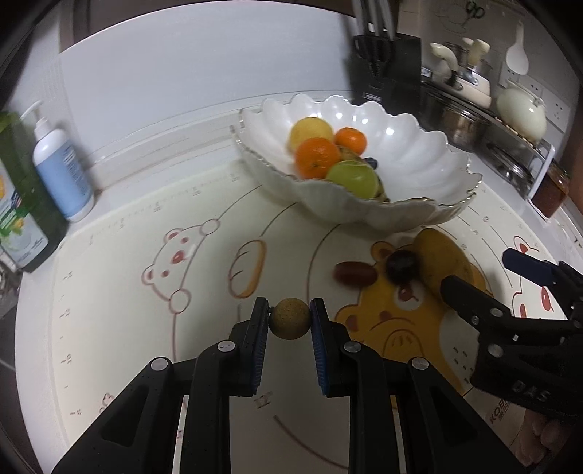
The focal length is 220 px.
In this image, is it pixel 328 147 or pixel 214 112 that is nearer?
pixel 328 147

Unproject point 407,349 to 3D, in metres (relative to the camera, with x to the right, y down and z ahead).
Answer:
(0.085, 0.073, 0.133)

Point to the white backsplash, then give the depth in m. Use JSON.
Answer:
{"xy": [182, 73], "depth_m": 0.225}

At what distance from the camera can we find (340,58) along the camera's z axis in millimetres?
325

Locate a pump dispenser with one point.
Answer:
[60, 160]

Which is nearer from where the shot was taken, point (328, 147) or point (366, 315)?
point (366, 315)

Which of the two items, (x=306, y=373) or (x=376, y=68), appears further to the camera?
(x=376, y=68)

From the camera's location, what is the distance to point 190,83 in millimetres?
244

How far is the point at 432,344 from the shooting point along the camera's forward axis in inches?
5.22

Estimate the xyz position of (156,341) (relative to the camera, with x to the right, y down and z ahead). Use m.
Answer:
(-0.096, 0.067, 0.132)

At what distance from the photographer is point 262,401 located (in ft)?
0.369

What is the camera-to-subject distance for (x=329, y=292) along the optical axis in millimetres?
163

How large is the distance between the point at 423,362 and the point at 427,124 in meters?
0.613

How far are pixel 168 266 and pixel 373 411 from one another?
0.182 m

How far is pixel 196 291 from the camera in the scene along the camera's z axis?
0.160m

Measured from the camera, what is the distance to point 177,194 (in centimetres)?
23.6

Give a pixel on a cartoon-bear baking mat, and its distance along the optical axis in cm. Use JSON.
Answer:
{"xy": [145, 291], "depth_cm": 15.7}

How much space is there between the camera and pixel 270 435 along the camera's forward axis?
98 mm

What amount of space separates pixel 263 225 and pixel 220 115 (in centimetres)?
22.9

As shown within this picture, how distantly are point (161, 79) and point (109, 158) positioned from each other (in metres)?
0.140
